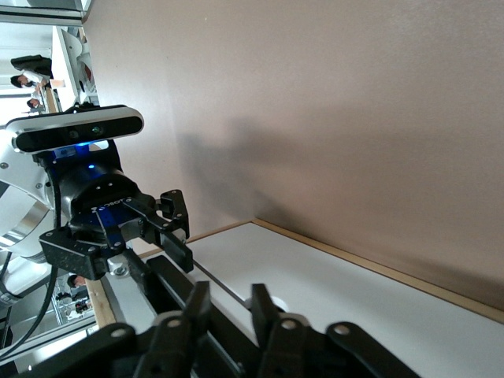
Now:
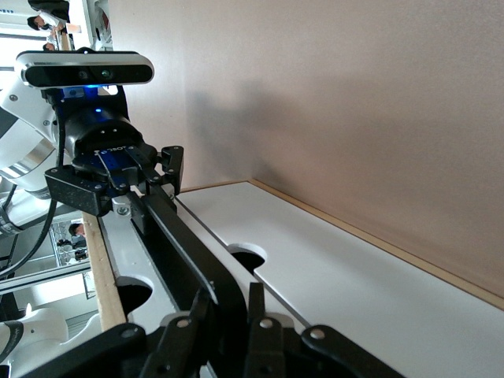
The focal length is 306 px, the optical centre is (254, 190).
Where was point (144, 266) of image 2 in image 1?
hidden
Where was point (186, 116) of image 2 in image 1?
[179, 159]
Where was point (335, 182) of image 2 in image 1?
[344, 214]
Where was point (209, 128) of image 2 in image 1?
[205, 170]
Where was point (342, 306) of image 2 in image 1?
hidden
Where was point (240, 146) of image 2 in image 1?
[239, 186]
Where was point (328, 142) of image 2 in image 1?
[331, 176]
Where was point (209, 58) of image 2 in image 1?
[197, 102]
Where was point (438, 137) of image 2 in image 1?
[446, 163]
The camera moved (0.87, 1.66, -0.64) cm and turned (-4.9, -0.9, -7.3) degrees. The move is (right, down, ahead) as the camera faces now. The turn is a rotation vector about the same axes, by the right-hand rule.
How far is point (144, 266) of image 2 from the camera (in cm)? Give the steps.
Match in image 1: hidden, so can't triangulate
Estimated depth: about 19.4 cm
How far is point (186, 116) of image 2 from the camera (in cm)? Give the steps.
Match in image 1: (179, 159)
Lens distortion: small
With the camera's turn undone = (179, 159) rotated by (4.9, 0.9, 7.3) degrees = (189, 123)
Parallax in y = 123 - 116 = 7 px, too small to triangulate
Estimated depth: about 59.5 cm
